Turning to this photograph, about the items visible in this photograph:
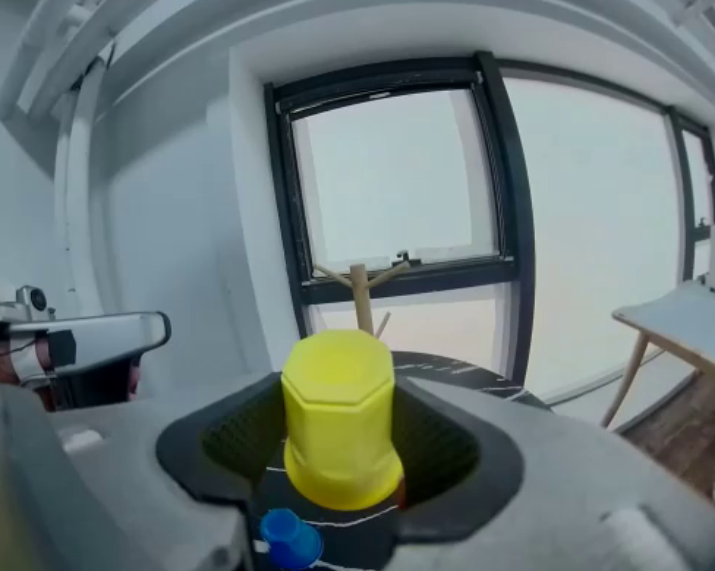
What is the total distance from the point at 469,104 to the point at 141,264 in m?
1.479

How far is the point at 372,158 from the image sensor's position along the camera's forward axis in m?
0.806

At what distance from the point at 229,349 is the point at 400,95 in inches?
44.14

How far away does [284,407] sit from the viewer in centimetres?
10.0

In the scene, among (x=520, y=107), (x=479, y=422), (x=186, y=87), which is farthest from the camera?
(x=520, y=107)

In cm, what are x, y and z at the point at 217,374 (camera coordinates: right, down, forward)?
(-49.0, 32.7, 68.0)

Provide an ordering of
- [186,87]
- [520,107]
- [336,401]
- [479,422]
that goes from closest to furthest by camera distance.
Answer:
[479,422]
[336,401]
[186,87]
[520,107]

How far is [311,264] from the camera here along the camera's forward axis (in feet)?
2.917

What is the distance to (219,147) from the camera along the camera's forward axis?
49.5 centimetres

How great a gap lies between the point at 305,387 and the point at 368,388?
0.092ft

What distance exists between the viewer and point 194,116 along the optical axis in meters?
0.484

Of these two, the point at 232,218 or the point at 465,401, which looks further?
the point at 232,218

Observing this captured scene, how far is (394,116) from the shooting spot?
746 mm

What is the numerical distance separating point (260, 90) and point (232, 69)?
8.43 inches

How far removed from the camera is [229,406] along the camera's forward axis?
0.228ft

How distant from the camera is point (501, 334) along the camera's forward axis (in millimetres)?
919

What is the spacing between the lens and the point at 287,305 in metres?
0.814

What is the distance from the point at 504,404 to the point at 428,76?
40.84 inches

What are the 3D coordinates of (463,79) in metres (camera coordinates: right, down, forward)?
(0.437, -0.788, 0.616)

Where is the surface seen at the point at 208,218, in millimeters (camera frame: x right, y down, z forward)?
(-442, -193, 555)

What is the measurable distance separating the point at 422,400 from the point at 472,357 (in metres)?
1.051

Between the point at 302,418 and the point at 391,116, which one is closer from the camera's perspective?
the point at 302,418

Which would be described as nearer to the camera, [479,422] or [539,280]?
[479,422]
